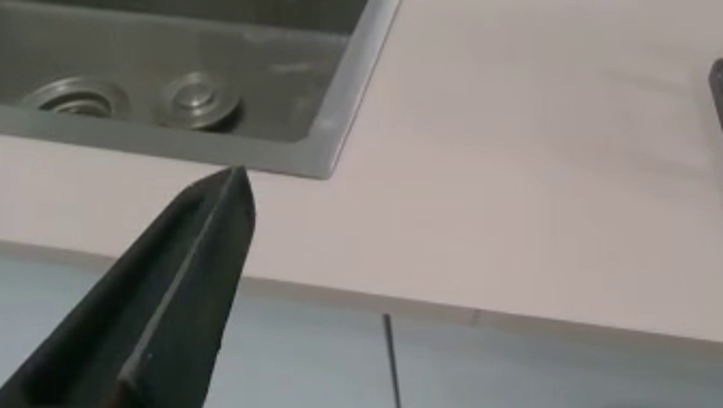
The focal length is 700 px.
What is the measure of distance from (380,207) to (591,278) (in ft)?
0.384

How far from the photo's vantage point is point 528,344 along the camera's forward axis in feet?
1.177

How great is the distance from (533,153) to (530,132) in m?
0.017

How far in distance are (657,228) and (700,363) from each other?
7.4 centimetres

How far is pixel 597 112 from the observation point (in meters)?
0.421

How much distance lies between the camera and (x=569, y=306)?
1.098ft

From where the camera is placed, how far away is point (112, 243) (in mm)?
379

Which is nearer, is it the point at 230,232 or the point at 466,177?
the point at 230,232

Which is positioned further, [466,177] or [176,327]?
[466,177]

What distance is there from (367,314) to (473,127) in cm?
13.0

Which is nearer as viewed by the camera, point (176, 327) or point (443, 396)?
point (176, 327)

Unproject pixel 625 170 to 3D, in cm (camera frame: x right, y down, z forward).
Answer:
(15.2, -2.0, 39.0)

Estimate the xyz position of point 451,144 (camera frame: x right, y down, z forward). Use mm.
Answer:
(53, -35, 410)

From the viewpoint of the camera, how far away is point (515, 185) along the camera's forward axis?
38.7cm

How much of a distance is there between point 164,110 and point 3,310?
9.96 inches

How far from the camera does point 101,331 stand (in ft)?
0.306

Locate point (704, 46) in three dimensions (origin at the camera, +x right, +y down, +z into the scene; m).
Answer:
(0.236, -0.110, 0.458)

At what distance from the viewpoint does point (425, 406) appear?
0.445 m

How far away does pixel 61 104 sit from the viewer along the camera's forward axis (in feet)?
2.247

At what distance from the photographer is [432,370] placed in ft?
1.323

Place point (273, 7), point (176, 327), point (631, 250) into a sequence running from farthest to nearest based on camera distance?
point (273, 7)
point (631, 250)
point (176, 327)

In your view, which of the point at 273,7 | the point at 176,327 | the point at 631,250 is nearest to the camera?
the point at 176,327

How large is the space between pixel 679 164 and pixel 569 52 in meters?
0.114
